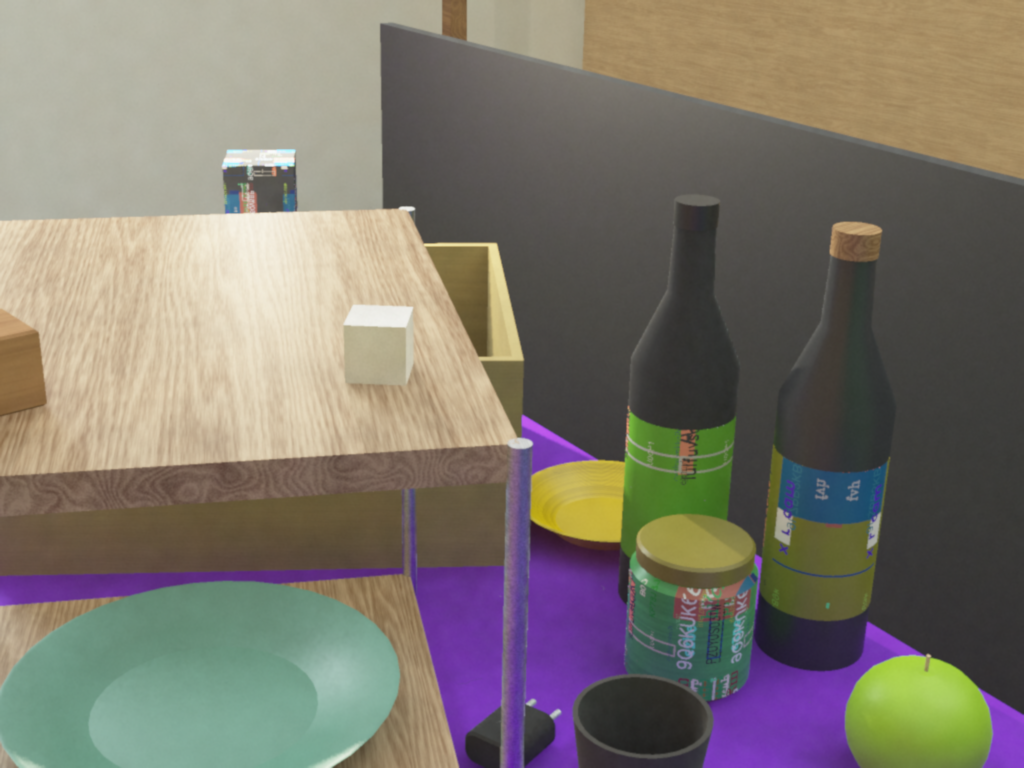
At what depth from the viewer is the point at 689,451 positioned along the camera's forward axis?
94.9cm

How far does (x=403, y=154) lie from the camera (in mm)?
1989

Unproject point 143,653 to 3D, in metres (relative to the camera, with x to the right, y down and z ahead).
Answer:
(-0.241, 0.176, 0.903)

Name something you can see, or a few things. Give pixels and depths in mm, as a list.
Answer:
- jar [692,603]: 869 mm

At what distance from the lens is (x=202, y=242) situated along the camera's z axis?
833mm

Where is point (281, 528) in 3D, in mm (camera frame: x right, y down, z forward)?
(-173, 109, 1040)

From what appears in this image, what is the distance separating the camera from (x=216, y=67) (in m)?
4.346

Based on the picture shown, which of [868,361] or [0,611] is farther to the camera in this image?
[0,611]

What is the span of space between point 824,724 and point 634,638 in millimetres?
132

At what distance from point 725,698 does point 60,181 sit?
3638mm

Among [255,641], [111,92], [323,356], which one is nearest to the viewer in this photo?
[323,356]

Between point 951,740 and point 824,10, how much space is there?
397.9cm

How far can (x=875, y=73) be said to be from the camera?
433.6 centimetres

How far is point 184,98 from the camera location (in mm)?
4308

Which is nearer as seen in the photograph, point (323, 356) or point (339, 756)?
point (323, 356)

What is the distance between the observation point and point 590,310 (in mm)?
1682

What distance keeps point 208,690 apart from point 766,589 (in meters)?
0.377

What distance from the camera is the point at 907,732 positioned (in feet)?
2.574
